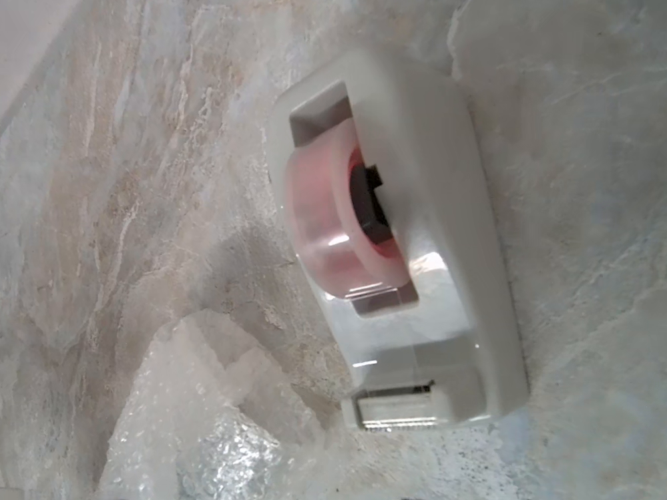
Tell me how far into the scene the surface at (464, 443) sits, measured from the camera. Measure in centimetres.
17.3
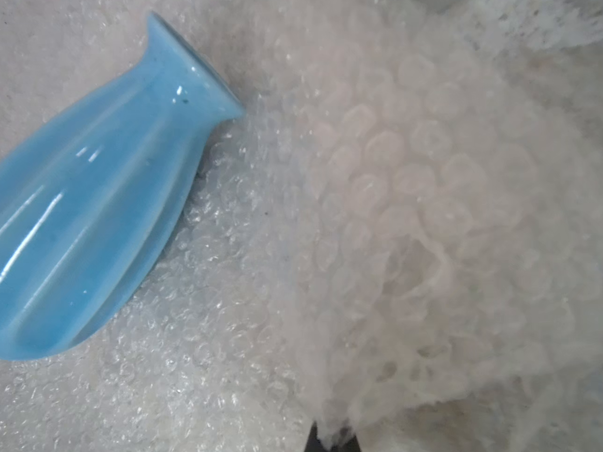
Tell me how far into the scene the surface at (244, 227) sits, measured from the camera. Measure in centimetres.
13.2
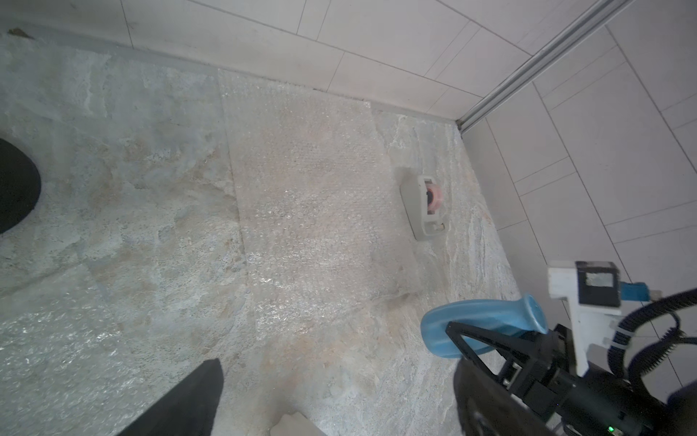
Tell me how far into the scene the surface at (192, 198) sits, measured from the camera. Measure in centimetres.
31.6
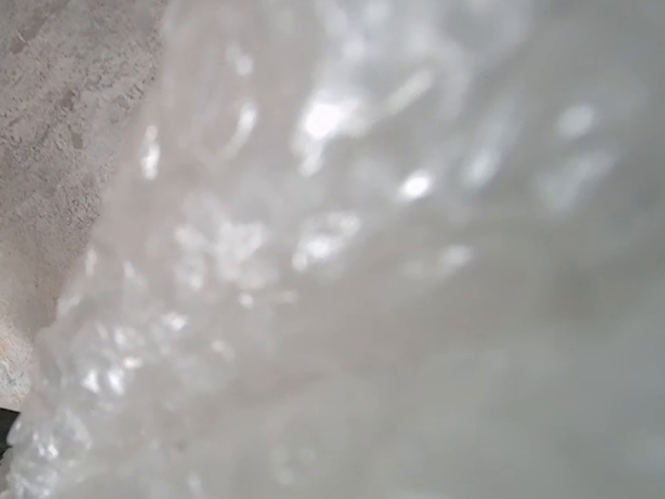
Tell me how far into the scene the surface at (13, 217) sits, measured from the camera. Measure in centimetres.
19.1
